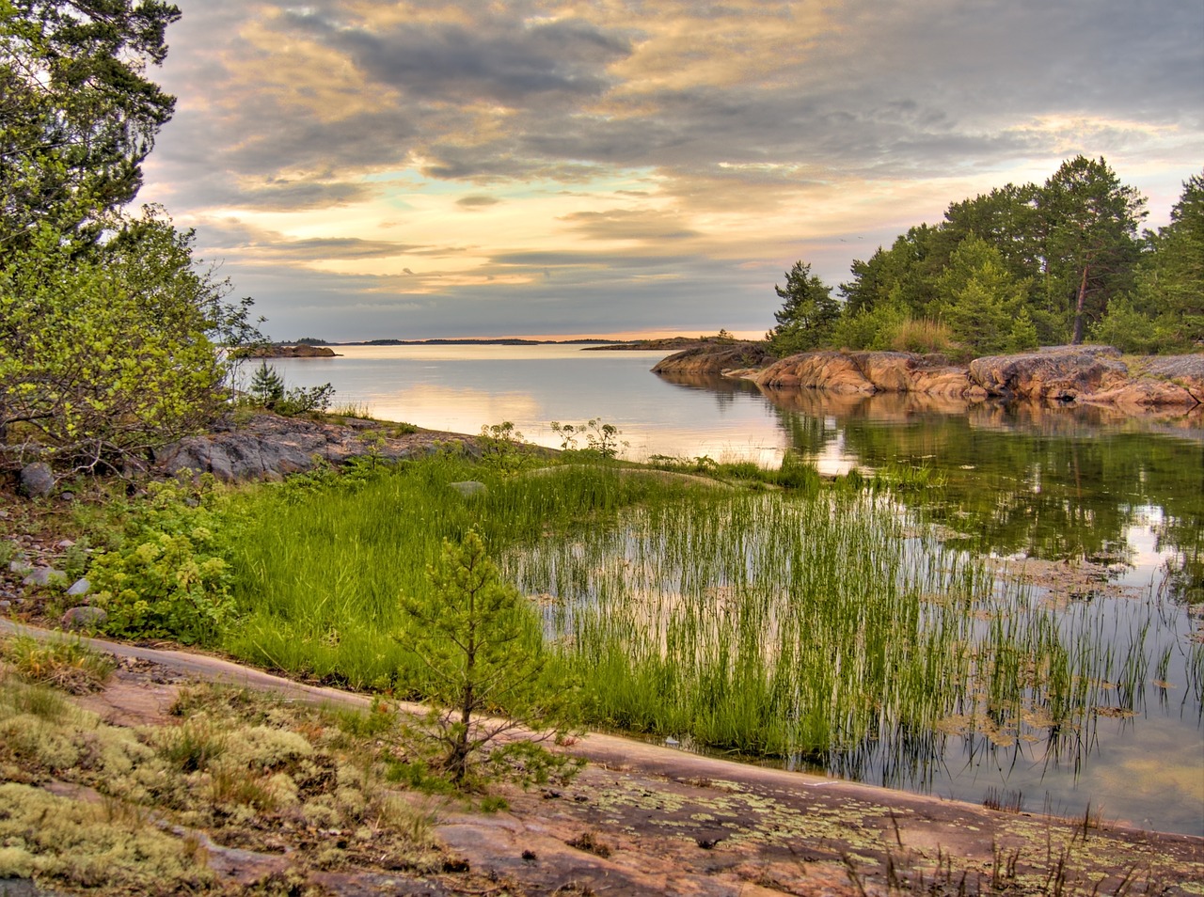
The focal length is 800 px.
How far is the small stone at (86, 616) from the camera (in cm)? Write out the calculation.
Edge pixels: (61, 618), (106, 618)
True size: about 39.2 cm
Apparent size = 106 - 61 = 45 px
Distance = focal length * true size / apparent size = 800 * 39.2 / 45 = 696.9 cm
